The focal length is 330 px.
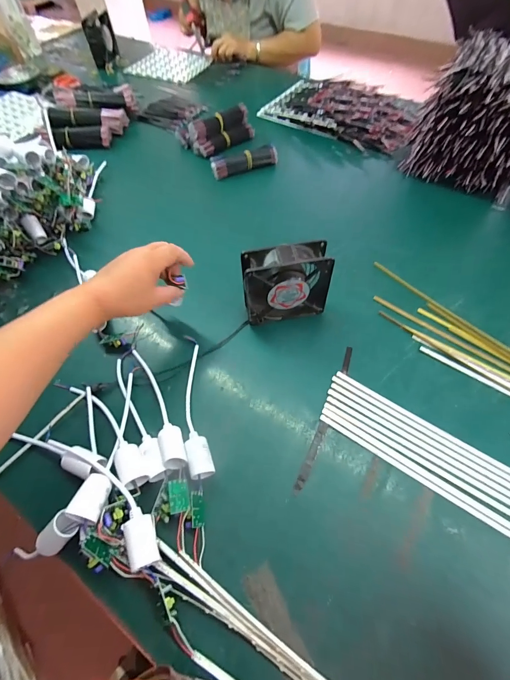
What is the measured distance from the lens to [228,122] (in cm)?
80.1

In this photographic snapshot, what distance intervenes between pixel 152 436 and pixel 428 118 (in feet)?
2.56

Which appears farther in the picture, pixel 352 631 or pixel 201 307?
pixel 201 307

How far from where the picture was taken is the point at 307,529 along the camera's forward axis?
36.1cm

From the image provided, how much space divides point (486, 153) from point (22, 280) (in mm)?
902

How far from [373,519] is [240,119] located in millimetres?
878

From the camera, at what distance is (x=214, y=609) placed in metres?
0.33

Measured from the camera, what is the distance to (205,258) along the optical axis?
78.6 cm

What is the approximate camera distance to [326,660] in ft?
1.00

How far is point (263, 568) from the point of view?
1.140 feet

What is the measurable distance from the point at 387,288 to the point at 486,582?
1.295ft

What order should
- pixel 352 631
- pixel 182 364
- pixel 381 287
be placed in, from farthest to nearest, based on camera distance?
pixel 381 287
pixel 182 364
pixel 352 631

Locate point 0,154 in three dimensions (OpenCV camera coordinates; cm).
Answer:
(-43.8, -31.9, 56.7)

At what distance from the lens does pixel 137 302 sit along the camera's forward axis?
0.40 m

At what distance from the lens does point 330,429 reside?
0.42 metres

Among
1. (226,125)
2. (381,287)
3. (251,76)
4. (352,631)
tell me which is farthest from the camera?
(251,76)

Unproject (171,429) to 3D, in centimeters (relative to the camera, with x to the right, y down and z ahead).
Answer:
(-10.4, 11.1, 40.9)

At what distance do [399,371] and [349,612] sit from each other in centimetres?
28.3

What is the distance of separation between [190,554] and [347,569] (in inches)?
6.47

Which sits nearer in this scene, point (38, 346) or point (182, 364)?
point (38, 346)

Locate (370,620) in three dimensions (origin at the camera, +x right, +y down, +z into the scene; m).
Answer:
(0.113, 0.274, 0.322)

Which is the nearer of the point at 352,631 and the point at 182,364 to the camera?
the point at 352,631

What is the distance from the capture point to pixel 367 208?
2.464ft
